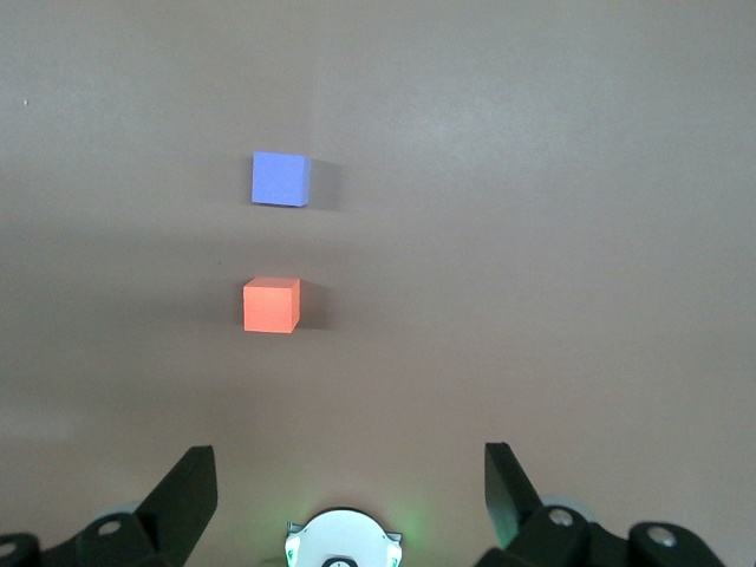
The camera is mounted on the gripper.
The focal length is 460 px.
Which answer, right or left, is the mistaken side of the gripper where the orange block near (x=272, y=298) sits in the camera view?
Right
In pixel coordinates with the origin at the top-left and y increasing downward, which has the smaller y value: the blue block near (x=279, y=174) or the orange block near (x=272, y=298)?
The blue block
